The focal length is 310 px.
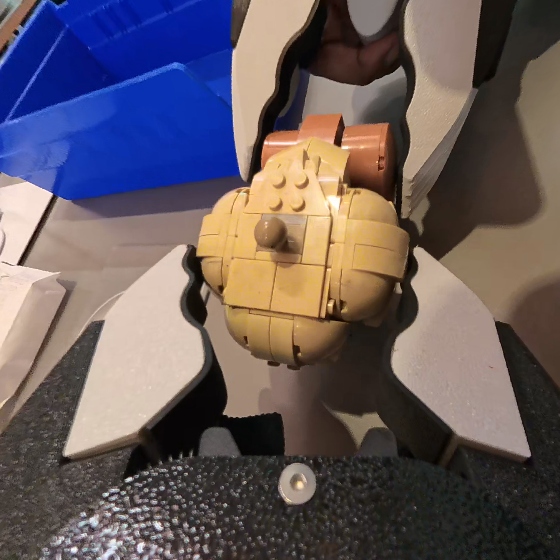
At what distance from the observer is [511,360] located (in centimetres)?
7.1

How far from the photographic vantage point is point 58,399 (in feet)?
0.227

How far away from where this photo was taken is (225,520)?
4.6cm

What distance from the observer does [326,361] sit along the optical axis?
4.42 inches

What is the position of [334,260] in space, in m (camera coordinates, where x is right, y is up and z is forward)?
(0.018, 0.006, 0.097)

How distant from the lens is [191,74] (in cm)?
17.2

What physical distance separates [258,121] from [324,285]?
0.291 feet

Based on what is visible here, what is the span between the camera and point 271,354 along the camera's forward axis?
108 millimetres

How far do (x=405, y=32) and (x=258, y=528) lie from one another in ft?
0.511

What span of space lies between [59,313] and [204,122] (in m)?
0.225

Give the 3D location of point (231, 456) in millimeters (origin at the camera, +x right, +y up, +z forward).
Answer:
(-8, -32, 57)

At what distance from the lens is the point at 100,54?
15.64 inches

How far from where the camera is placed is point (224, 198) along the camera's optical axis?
0.117m

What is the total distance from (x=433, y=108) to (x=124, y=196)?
30.8 centimetres

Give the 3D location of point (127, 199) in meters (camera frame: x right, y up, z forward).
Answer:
(-0.153, 0.083, 0.328)

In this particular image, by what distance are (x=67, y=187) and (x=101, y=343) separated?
1.098 ft

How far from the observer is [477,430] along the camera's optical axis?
5.8cm
